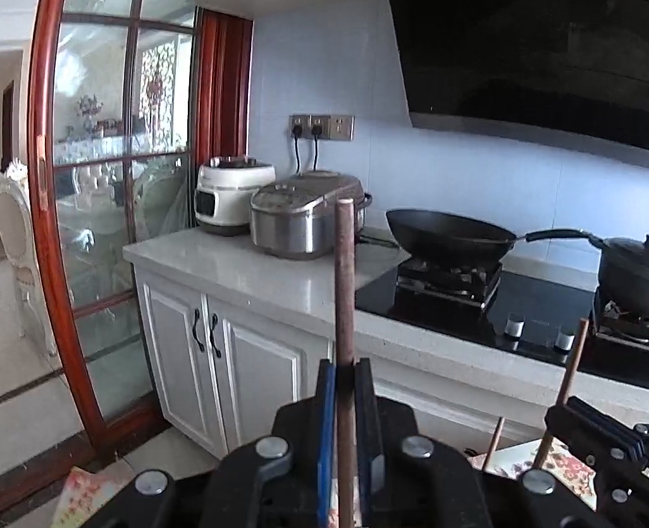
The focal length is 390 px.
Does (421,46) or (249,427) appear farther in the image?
(249,427)

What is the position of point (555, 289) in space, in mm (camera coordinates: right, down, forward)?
(599, 63, 888)

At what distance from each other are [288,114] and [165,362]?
98.6 centimetres

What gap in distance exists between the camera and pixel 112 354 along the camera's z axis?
1333 mm

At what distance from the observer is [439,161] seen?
1.12 metres

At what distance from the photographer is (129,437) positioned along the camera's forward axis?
134.7 cm

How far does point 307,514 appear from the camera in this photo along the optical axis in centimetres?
6.4

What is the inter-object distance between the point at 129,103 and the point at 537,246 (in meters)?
1.43

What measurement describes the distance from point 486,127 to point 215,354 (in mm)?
950

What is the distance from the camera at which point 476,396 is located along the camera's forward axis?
61.3 centimetres

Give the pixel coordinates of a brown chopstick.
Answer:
(345,303)

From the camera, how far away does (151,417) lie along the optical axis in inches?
56.25

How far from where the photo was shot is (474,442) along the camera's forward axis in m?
0.64

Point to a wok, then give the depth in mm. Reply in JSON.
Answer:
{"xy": [448, 240], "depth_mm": 745}

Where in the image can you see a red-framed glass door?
[107, 214]

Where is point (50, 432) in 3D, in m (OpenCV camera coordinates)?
(-1.229, 0.726, 1.302)

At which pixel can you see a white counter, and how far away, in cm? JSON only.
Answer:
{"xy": [233, 265], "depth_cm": 101.8}

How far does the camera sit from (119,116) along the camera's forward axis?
117.5cm

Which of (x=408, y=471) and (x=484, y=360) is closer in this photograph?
(x=408, y=471)

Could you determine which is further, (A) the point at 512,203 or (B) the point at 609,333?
(A) the point at 512,203

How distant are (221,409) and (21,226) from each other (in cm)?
157.1

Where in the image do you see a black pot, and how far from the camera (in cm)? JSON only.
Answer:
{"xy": [644, 278], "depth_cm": 56.4}
